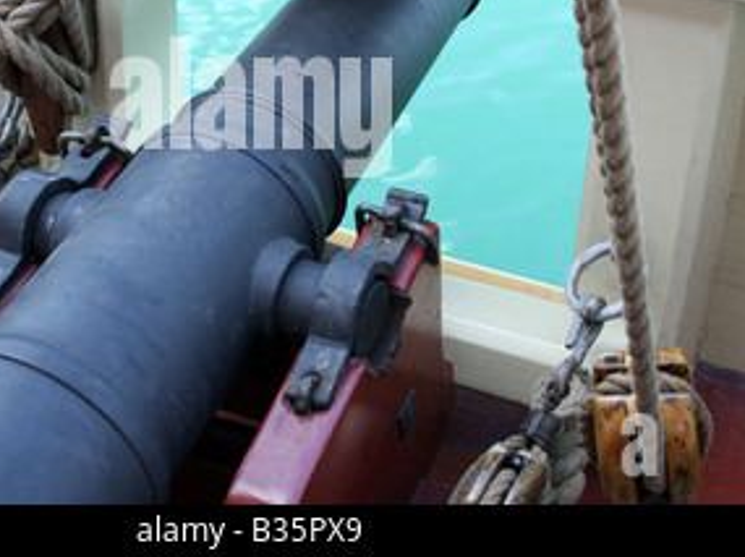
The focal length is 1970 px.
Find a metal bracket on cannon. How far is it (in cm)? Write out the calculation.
Location: (343, 299)
Edges: (286, 401), (414, 194)
Apparent span = sqrt((414 - 286)^2 + (401 - 194)^2) = 243 px
Physical span ≈ 25.5 cm
Depth = focal length * physical span / apparent span = 1970 * 25.5 / 243 = 206.7 cm
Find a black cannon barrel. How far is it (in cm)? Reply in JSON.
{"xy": [179, 254], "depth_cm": 202.4}
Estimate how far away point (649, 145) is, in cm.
233.4
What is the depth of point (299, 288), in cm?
206.7
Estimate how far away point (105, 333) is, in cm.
193.9
